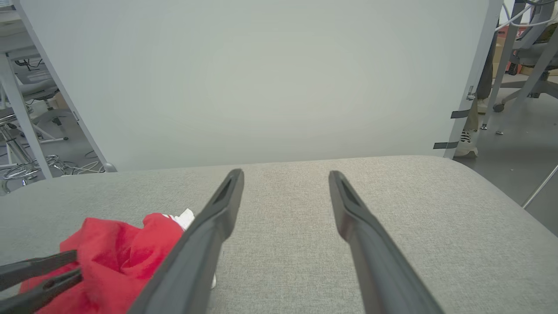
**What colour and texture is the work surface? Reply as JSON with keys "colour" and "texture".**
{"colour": "grey", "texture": "speckled"}

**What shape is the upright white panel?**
Flat and roughly rectangular

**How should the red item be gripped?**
Pinch a raised fold gently

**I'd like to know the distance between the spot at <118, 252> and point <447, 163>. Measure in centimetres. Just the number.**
54.8

